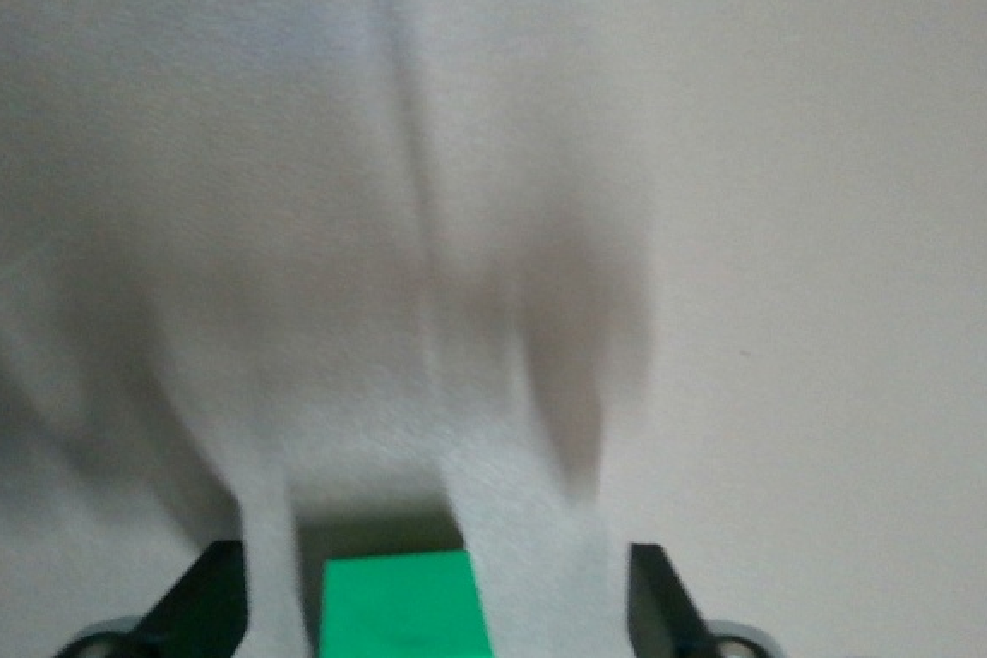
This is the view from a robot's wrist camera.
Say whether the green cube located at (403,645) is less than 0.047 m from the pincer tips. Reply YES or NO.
YES.

